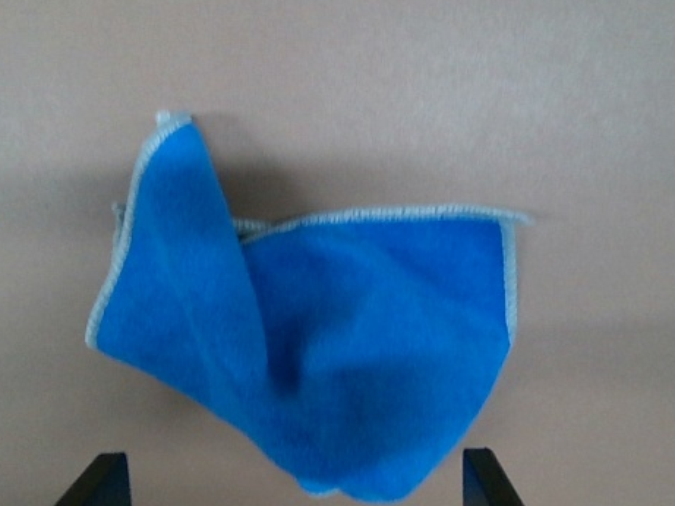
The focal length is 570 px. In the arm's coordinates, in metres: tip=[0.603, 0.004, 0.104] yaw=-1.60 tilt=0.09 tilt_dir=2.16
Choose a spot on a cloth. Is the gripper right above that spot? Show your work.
Cloth: at (347, 337)
Where the gripper would land: (320, 367)
Error right in the picture: about 0.011 m
Error up in the picture: about 0.011 m
Picture right, in the arm's axes = (cos(yaw), sin(yaw)) = (cos(-1.60), sin(-1.60)) = (-0.029, -1.000)
Picture up, in the arm's axes = (-sin(yaw), cos(yaw)) = (1.000, -0.029)
Move = error right * picture right + error up * picture up = 0.011 * (-0.029, -1.000) + 0.011 * (1.000, -0.029) = (0.011, -0.011) m
Goal = tip + move = (0.603, 0.004) + (0.011, -0.011) = (0.614, -0.007) m
Distance to move = sqrt(0.011^2 + (-0.011)^2) = 0.016 m
Lined up (within 0.02 m)? 0.016 < 0.02, so yes
